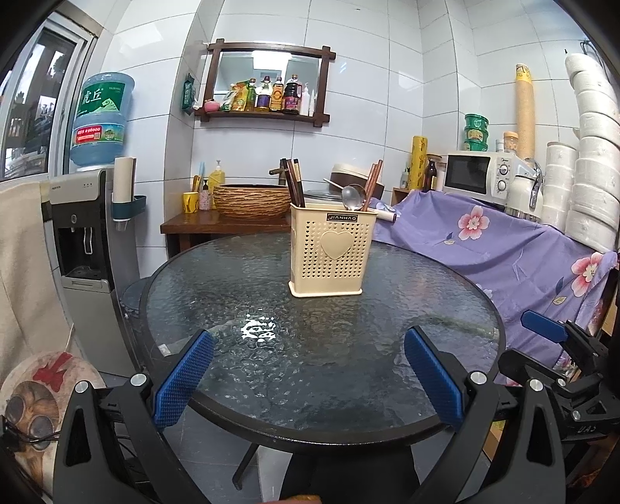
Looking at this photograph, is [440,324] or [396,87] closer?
[440,324]

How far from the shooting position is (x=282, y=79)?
1089 mm

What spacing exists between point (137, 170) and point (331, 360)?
108.1 centimetres

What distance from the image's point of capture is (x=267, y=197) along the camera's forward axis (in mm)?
952

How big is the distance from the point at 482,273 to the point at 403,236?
36.8 cm

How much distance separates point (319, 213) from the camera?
37.1 cm

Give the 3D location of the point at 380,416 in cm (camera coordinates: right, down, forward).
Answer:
(7.2, 15.8, 19.7)

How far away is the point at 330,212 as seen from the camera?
374 millimetres

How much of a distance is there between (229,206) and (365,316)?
78.6cm

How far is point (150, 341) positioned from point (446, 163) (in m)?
1.452

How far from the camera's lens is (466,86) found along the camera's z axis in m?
0.937

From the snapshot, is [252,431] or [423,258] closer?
[252,431]

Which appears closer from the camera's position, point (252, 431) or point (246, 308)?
point (252, 431)

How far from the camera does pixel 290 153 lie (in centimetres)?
129.5

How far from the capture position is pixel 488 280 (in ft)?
2.182

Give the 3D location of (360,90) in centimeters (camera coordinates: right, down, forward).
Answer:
(32.6, -109.8, 121.1)

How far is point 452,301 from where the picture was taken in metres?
0.441

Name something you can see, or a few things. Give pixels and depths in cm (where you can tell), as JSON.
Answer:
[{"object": "round glass counter", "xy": [271, 349]}, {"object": "utensil holder", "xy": [333, 251], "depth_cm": 40.1}]
